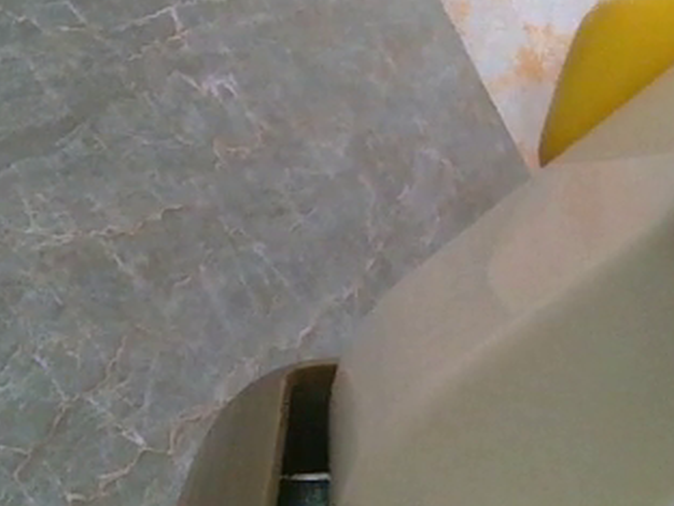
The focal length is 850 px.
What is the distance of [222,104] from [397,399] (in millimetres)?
260

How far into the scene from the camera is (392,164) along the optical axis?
41.2cm

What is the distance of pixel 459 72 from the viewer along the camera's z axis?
589 mm

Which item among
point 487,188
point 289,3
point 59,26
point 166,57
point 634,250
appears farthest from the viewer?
point 487,188

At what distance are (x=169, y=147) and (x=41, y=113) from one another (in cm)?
4.9

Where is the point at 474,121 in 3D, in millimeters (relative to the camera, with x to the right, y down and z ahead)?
(91, -86, 564)

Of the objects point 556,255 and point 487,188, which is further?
point 487,188

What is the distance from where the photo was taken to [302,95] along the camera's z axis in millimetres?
368

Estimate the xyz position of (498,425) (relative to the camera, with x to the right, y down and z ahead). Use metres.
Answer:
(0.011, 0.012, 0.057)

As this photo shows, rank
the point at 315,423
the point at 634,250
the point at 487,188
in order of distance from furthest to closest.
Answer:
the point at 487,188
the point at 315,423
the point at 634,250

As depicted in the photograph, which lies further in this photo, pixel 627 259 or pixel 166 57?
pixel 166 57

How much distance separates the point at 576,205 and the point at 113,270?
17.7 centimetres

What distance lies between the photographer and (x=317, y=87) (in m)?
0.382

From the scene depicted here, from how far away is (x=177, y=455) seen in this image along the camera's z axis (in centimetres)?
20.9

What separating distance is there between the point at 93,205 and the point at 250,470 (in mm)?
173

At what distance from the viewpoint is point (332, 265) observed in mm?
317

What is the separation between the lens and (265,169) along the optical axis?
1.023ft

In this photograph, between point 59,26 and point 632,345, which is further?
point 59,26

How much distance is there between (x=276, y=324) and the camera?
0.270 meters

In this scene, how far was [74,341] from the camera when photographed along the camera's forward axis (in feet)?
0.656

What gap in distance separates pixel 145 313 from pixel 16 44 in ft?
0.273

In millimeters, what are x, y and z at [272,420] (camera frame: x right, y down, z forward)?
(-6, 15, 77)

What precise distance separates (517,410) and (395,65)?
17.47 inches
